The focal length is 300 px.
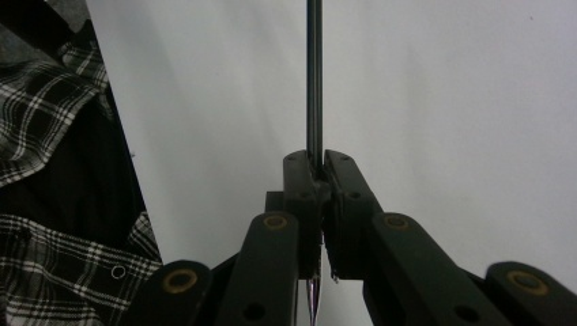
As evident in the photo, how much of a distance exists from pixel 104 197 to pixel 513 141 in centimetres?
30.7

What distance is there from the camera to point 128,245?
0.26 m

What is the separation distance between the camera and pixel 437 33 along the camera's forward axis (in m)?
0.19

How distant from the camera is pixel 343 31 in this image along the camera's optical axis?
0.20m

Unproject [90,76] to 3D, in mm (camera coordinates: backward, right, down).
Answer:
(-302, -203, -89)

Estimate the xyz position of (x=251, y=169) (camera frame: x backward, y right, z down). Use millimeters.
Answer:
(-197, -24, 4)

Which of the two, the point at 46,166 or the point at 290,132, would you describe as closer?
the point at 290,132

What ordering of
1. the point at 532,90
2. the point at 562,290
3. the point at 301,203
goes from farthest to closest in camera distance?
the point at 532,90, the point at 301,203, the point at 562,290

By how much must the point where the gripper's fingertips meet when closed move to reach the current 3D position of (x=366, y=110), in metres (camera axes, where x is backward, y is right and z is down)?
(-0.077, 0.042, -0.040)

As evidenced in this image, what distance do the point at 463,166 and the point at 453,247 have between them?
0.05m

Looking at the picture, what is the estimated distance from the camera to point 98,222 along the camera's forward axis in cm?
24.4

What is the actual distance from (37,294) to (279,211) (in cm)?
26.2

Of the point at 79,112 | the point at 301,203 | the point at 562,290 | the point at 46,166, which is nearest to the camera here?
the point at 562,290

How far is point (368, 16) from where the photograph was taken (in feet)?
0.65

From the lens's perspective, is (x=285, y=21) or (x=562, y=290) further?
(x=285, y=21)

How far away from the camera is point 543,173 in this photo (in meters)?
0.17

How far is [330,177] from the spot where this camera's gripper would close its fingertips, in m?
0.01

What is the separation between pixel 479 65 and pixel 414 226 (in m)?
0.16

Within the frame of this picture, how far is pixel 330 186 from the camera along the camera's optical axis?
0.308 ft

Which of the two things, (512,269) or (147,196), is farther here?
(147,196)

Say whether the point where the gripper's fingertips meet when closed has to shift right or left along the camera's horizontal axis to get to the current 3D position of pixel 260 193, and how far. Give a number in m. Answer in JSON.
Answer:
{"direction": "left", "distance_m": 0.027}

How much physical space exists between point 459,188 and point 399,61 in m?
0.09

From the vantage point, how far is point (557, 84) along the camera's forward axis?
0.570 feet

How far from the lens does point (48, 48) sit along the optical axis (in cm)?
43.3

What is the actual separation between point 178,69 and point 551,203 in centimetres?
25.0

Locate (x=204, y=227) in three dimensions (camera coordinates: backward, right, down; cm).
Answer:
(-19.7, -5.5, 4.3)

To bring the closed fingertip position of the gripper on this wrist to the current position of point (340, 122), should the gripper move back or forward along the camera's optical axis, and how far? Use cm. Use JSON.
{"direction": "forward", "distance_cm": 7.9}
